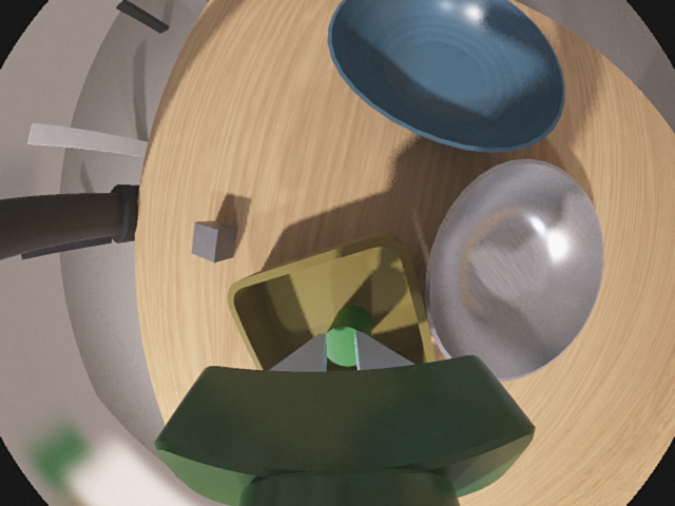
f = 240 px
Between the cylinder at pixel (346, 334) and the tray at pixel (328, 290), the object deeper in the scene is the tray.
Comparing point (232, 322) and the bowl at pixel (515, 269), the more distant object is point (232, 322).
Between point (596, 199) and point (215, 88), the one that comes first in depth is point (596, 199).
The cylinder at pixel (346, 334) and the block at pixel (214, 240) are 13.8 centimetres apart.
